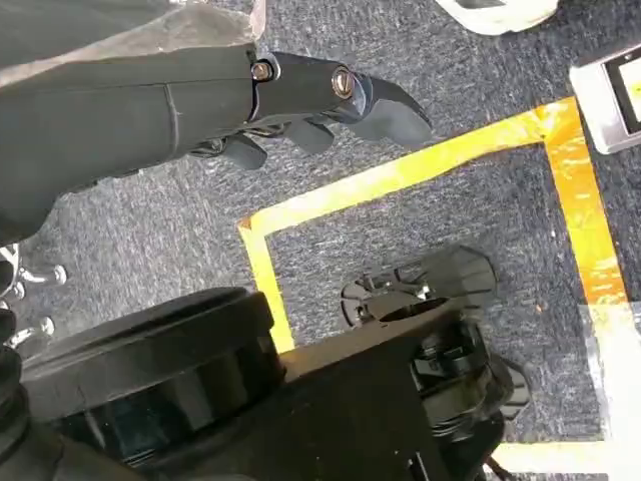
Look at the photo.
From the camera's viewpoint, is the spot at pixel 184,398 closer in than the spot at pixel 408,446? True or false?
true
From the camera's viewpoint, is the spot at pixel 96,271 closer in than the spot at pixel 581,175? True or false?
false
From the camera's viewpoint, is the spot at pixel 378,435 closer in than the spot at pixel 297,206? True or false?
true
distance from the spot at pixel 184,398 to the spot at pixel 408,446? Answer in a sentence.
The distance of the spot at pixel 184,398 from the spot at pixel 408,446 is about 108 millimeters.
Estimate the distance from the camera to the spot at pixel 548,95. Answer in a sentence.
The estimated depth of the spot at pixel 548,95 from the camera is 553 millimeters.
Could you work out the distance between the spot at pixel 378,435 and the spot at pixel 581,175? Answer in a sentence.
The distance separating the spot at pixel 378,435 and the spot at pixel 581,175 is roughly 499 millimeters.
